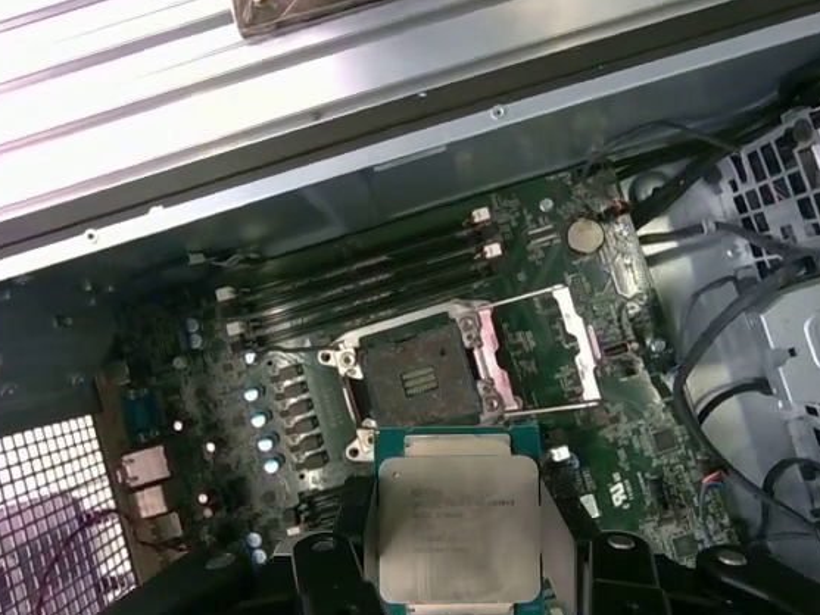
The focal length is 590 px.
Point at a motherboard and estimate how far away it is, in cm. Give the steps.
Position in the image: (496, 308)
Endpoints: (124, 489), (672, 356)
Size in the image = sqrt((672 - 124)^2 + (489 - 356)^2) = 564 px
Physical size ≈ 30.4 cm
Depth = focal length * physical size / size in the image = 590 * 30.4 / 564 = 31.8 cm
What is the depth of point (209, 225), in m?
0.252
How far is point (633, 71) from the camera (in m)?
0.189
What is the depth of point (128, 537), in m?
0.295
